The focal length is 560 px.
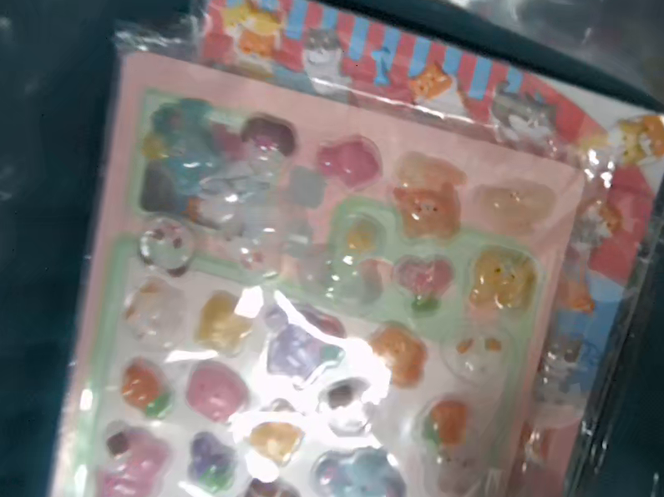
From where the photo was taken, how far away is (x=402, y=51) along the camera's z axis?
10.1cm

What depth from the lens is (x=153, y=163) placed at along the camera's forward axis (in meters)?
0.119

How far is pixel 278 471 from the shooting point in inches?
4.95

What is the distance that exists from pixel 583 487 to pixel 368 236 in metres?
0.071

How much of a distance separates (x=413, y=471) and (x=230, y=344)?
44 millimetres

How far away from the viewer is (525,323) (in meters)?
0.103

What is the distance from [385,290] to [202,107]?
0.156ft

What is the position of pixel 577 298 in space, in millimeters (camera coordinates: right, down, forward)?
(47, 9, 100)

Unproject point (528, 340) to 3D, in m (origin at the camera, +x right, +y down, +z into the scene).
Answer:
(0.038, 0.017, 0.104)

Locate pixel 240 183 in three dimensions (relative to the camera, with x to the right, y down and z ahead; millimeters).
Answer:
(-16, -12, 116)

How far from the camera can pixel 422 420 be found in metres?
0.112

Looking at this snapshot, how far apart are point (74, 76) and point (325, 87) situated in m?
0.043

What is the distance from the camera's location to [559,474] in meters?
0.105

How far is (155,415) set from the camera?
0.430 ft

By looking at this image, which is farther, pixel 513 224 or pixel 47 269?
pixel 47 269

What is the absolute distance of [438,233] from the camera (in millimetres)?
106

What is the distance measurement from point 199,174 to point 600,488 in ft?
0.348

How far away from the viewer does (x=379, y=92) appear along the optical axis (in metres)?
0.105

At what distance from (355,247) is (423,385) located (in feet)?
0.094

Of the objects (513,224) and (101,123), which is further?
(101,123)
